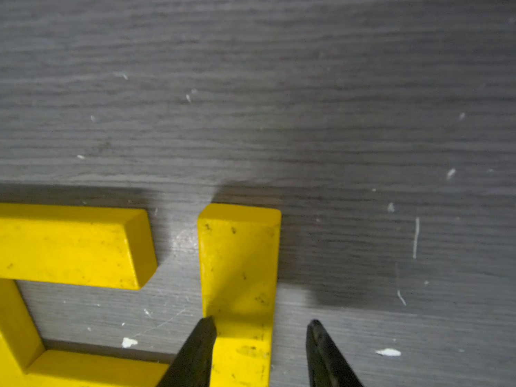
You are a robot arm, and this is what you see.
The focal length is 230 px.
Estimate the gripper-frame move that brings the fingertips to the top bar at (52, 244).

left: 8.8 cm, up: 3.1 cm and forward: 1.2 cm

